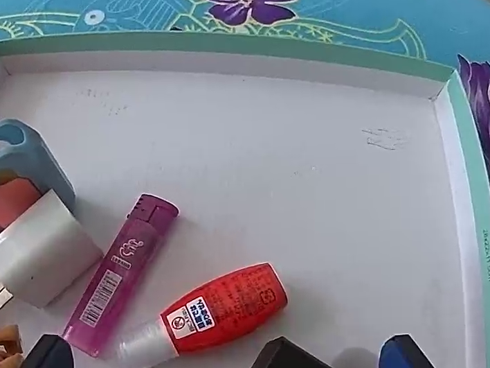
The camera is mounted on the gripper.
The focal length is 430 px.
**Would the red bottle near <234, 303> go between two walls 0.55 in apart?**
no

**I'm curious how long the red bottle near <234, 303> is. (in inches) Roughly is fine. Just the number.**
3

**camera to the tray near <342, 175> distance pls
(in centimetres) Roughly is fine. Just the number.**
22

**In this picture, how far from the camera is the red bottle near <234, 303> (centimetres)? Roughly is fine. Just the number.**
17

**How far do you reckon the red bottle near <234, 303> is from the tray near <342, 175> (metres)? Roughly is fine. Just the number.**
0.09

